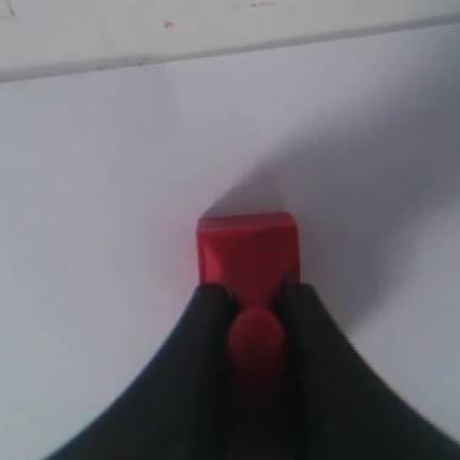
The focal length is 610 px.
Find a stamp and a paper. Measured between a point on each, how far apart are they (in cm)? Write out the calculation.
Stamp: pixel (244, 251), depth ≈ 11.5 cm
Paper: pixel (61, 218), depth ≈ 12.6 cm
Difference across the image ≈ 3.8 cm
Depth difference = 12.6 − 11.5 = 1.1 cm
Total distance = √(difference across the image² + depth difference²) = √(3.8² + 1.1²) = 4.0 cm
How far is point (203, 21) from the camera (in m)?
0.122
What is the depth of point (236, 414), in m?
0.098
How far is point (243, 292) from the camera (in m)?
0.113
